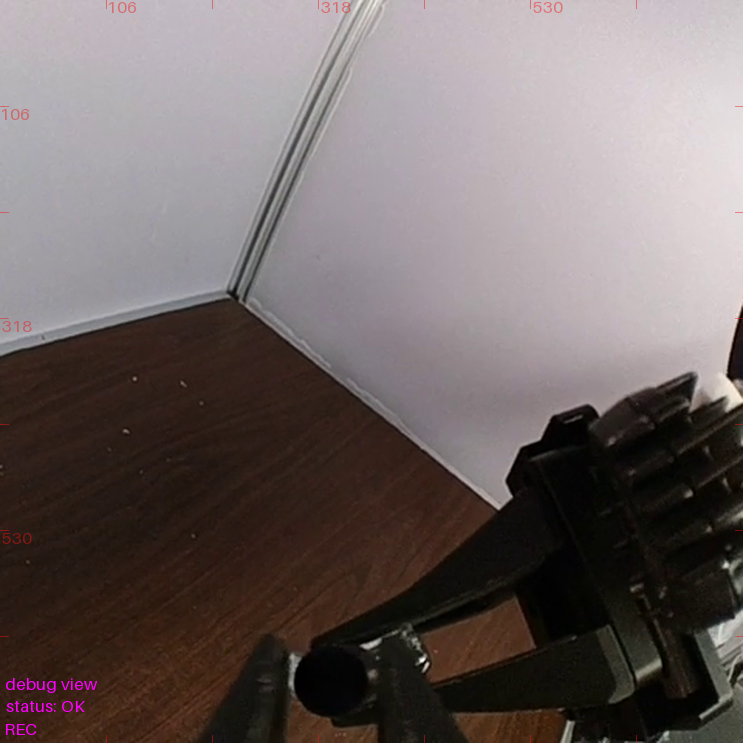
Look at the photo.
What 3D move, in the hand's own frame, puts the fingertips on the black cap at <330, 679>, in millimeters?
1 left, 1 down and 5 back

